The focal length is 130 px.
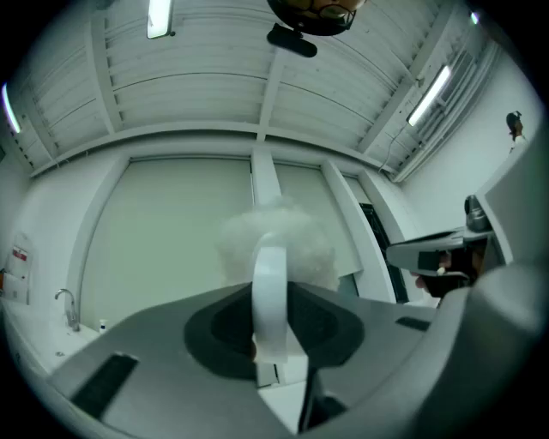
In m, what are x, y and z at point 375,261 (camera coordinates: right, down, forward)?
(0.955, 0.392, 0.989)

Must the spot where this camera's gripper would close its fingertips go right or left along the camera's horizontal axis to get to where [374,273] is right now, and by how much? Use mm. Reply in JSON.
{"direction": "right", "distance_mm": 947}

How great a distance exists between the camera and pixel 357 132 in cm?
160.1

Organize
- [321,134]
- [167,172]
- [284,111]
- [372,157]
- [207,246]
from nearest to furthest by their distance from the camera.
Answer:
[207,246] < [167,172] < [284,111] < [321,134] < [372,157]

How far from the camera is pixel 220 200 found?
1087 mm

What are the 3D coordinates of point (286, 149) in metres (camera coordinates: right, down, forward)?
(0.173, -0.862, 1.475)

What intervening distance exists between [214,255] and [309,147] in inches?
69.30

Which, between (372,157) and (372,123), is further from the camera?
(372,157)

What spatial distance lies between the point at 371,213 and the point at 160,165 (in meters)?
2.905

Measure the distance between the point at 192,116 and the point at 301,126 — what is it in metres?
1.347

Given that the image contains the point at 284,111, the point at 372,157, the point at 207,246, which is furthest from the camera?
the point at 372,157

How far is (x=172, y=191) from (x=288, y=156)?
4.502 feet

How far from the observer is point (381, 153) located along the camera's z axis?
6.349 ft

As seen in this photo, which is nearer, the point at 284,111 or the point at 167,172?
the point at 167,172

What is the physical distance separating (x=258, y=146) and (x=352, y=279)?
6.030 ft

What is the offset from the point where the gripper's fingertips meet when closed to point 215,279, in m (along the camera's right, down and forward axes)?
(-0.386, 0.349, 0.656)

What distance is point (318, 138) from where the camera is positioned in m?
1.488

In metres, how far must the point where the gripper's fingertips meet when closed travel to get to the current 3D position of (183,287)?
0.905

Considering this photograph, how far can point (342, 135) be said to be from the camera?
1.645m

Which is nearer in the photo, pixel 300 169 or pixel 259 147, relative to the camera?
pixel 259 147

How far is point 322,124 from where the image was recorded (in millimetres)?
1482

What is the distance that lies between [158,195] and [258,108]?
1404mm

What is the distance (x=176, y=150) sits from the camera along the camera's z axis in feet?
3.770

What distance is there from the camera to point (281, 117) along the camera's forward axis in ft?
4.435

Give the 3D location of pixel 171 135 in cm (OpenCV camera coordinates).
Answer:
(-116.5, -96.5, 110.7)

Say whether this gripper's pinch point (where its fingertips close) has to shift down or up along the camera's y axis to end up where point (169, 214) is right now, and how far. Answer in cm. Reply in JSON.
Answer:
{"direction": "up", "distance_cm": 9.0}

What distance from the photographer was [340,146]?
5.273 ft
